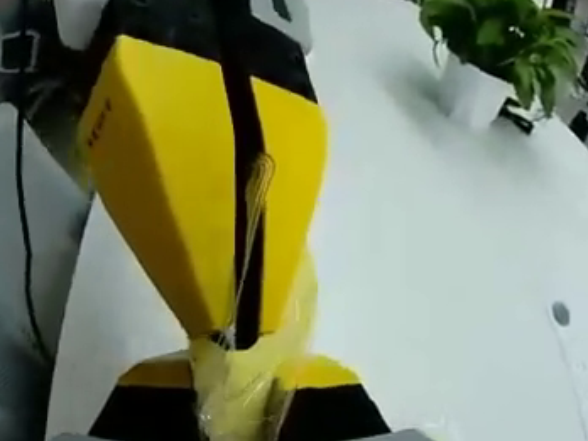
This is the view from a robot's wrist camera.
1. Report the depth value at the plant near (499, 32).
about 0.48 meters
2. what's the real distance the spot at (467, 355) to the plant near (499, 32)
about 0.51 meters
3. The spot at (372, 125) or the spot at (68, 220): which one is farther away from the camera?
the spot at (372, 125)
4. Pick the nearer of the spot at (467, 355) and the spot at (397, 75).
the spot at (467, 355)
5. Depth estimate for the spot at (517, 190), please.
about 0.56 meters
